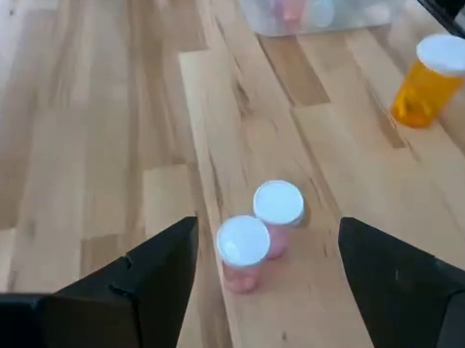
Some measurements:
Measured perpendicular to the gripper's pointing axis, is the round white cap at pixel [277, 199] at most 45 millimeters away?
Yep.
gripper left or right of the white-capped pinkish bottle at pixel [242, 238]?
Right.
